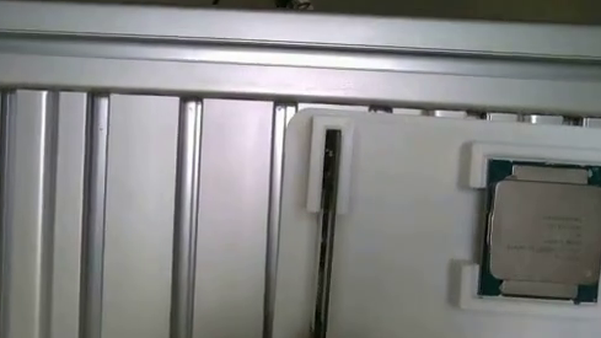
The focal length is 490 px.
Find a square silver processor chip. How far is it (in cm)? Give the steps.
Position in the image: (545, 241)
Edge pixels: (540, 295), (552, 178)
Apparent size = √((552 - 540)² + (295 - 178)²) = 118 px
Physical size ≈ 4.4 cm
Distance from the camera = focal length · physical size / apparent size = 490 · 4.4 / 118 = 18.3 cm
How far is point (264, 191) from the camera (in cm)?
20.4
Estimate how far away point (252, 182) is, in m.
0.204
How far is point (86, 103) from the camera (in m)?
0.205
